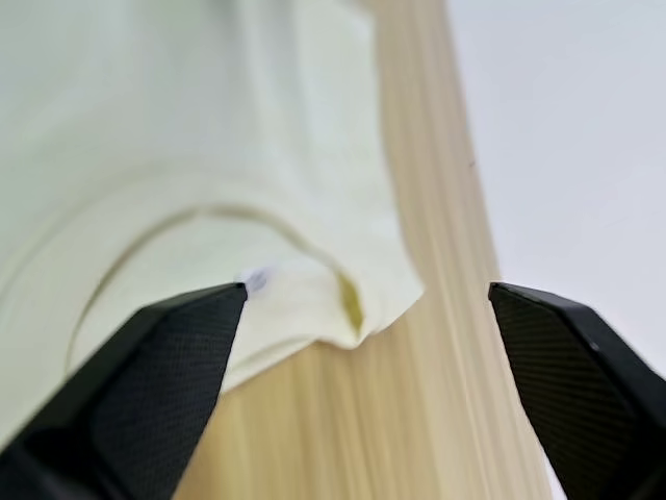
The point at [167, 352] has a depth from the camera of 0.07 metres.
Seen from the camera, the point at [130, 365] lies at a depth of 0.06 metres.
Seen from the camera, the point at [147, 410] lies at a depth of 0.07 metres.
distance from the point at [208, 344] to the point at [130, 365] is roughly 0.02 metres
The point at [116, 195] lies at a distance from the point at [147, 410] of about 0.15 metres.
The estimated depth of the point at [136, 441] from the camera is 0.07 metres.
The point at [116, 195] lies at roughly 0.17 metres from the camera.
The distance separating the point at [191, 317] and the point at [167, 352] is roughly 0.01 metres.
